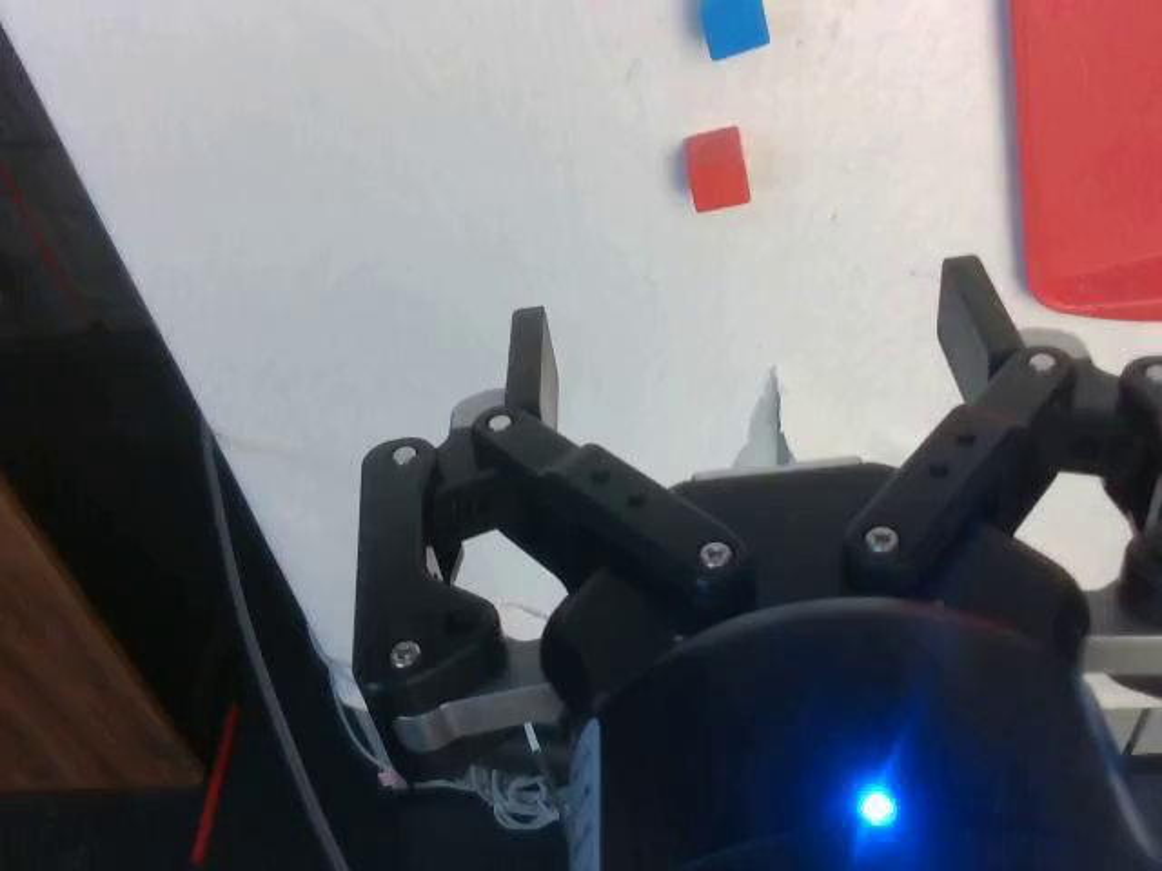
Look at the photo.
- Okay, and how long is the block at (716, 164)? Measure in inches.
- approx. 1.6 in
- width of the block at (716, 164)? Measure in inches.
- approx. 1.1 in
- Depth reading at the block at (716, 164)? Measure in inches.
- approx. 22.1 in
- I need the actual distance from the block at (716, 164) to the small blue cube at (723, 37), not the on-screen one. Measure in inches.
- approx. 2.7 in
